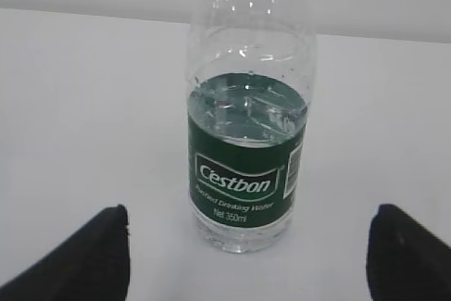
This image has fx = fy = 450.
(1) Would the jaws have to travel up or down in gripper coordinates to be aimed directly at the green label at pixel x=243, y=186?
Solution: It's down in the gripper's frame.
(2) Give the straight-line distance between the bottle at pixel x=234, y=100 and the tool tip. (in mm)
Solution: Around 79 mm to the bottle at pixel x=234, y=100.
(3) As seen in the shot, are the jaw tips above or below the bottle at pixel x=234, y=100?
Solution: In the shot, the jaw tips are below the bottle at pixel x=234, y=100.
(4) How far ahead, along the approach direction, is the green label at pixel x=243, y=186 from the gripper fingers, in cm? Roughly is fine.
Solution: Still 8 cm.
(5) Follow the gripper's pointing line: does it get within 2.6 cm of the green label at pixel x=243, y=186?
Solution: No.
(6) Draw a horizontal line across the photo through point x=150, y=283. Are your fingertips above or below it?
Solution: In the photo, the fingertips are above point x=150, y=283.
